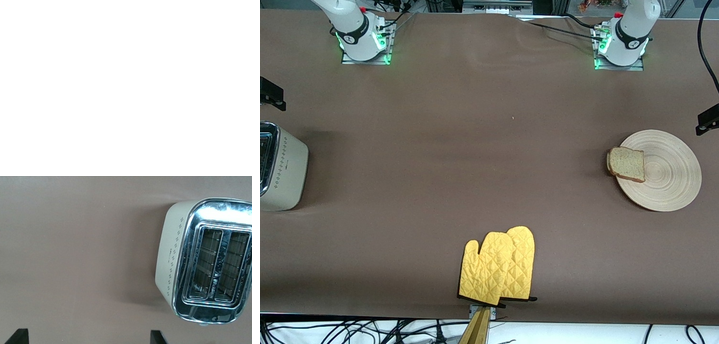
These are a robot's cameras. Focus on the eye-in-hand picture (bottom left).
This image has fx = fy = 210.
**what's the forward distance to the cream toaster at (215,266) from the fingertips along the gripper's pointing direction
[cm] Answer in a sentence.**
The approach-axis offset between the TCP and the cream toaster at (215,266) is 24.0 centimeters.

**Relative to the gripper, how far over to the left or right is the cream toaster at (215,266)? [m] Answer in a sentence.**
The left-right offset of the cream toaster at (215,266) with respect to the end effector is 0.229 meters right.

